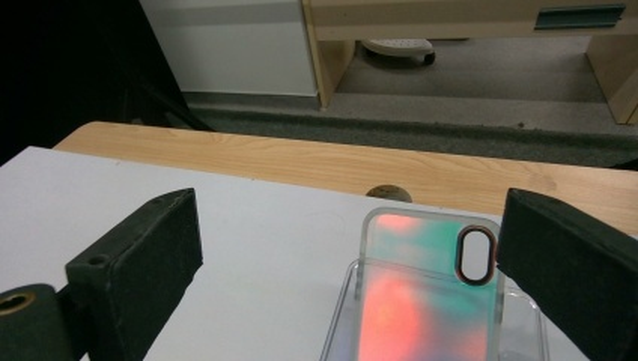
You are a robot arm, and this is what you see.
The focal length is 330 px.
Relative to the camera, the point at (x=60, y=167) sits at a depth of 447 mm.
Between the point at (x=429, y=142) and the point at (x=30, y=295), the one more in the foreground is the point at (x=30, y=295).
The point at (x=60, y=167) and the point at (x=21, y=170) are 65 mm apart.
The picture puts the point at (x=483, y=109) at a depth of 1380 mm.
Between the point at (x=527, y=247) and the point at (x=21, y=170), the nearer to the camera turns out to be the point at (x=527, y=247).
The distance from the camera to the point at (x=321, y=164) is 398 mm.
Between the point at (x=321, y=164) and the point at (x=30, y=295), the distance is 349 mm.
